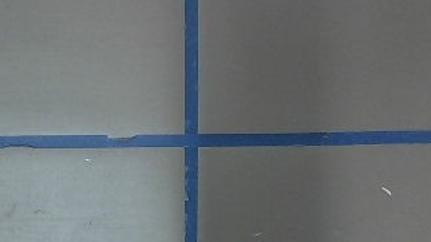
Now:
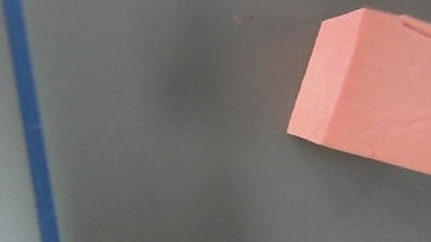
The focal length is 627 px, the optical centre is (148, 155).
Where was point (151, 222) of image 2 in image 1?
[266, 57]
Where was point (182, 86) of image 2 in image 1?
out of view
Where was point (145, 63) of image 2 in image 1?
out of view
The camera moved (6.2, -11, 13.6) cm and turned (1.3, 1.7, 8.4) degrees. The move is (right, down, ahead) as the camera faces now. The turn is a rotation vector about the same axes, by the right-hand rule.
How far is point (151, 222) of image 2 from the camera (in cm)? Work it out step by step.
Match in image 1: (266, 57)
Lens distortion: small
Without the rotation = (266, 57) rotated by (-1.3, -1.7, -8.4) degrees = (232, 57)
Disparity in y = 57 − 222 = -165 px
Pixels from centre = 57 − 155 = -98 px
Depth = (focal length × move down − pixels from centre × move ahead) / disparity = (627 × (-11) − (-98) × 13.6) / (-165) = (-6897 − (-1332.8)) / (-165) = -5564.2 / (-165) = 33.7 cm
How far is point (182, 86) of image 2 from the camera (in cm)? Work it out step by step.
Match in image 1: out of view, so can't triangulate
Estimated depth ≈ 32.5 cm
